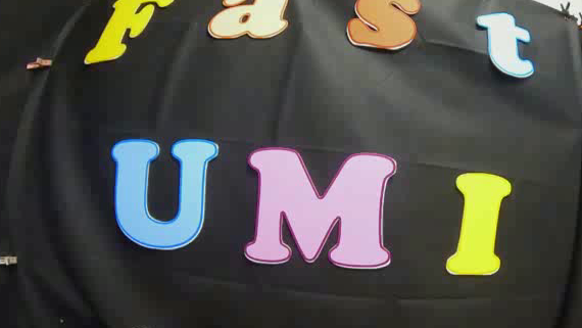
[request] Tell me the distance between the spot at pixel <445, 2> and the spot at pixel <184, 254>. Answer in centimetres. Use a full sentence.
[reply] The segment joining the spot at pixel <445, 2> and the spot at pixel <184, 254> has a length of 108.9 centimeters.
[request] Estimate, in the real 3D scene, the distance from the spot at pixel <245, 285> to the spot at pixel <162, 228>. Answer in centimetres. Reply in plain English.
[reply] Straight-line distance, the spot at pixel <245, 285> to the spot at pixel <162, 228>: 26.7 centimeters.
[request] From this vantage point, how far off is the spot at pixel <184, 254>, in centimetres? Use a full sentence.
[reply] The distance between the lens and the spot at pixel <184, 254> is 78.7 centimeters.
[request] What's the camera's distance to the spot at pixel <445, 2>, in centimetres? Use a full sentence.
[reply] The camera sees the spot at pixel <445, 2> at a depth of 85.2 centimeters.
